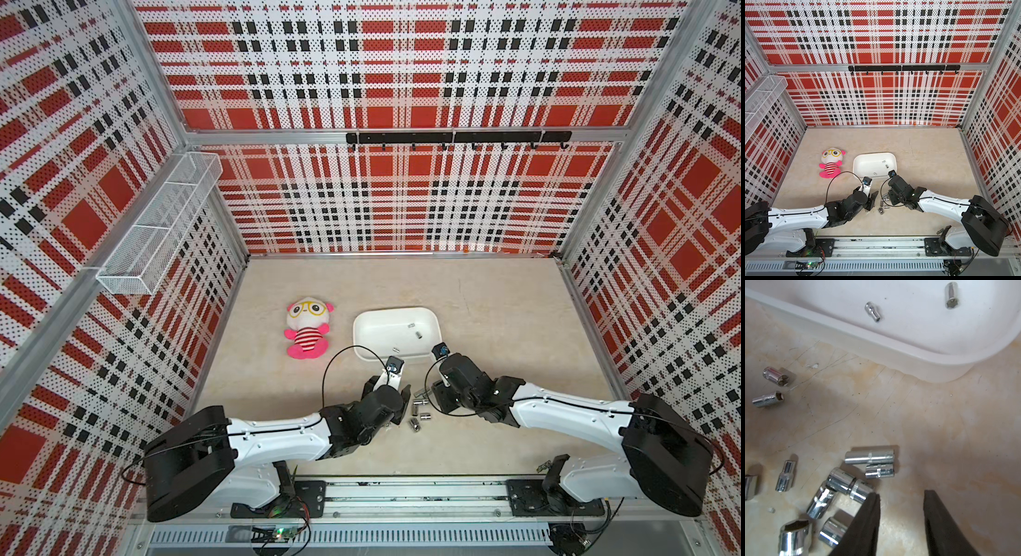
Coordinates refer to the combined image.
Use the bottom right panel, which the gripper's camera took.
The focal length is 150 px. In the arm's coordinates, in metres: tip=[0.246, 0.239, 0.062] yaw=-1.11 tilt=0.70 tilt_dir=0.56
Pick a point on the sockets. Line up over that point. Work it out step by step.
Sockets: at (869, 458)
Where the gripper would land: (905, 486)
Error right in the image ≈ -0.034 m
Error up in the image ≈ 0.025 m
Image right, in the arm's axes = (cos(yaw), sin(yaw)) = (cos(-1.11), sin(-1.11)) = (0.445, -0.896)
Image up, in the arm's axes = (-sin(yaw), cos(yaw)) = (0.896, 0.445)
Move = error right × image right + error up × image up = -0.034 × (0.445, -0.896) + 0.025 × (0.896, 0.445) = (0.007, 0.042) m
New position = tip + move = (0.246, 0.239) + (0.007, 0.042) = (0.253, 0.281) m
Distance to move = √(0.007² + 0.042²) = 0.043 m
Already lined up (within 0.02 m)? 0.043 ≥ 0.02, so no
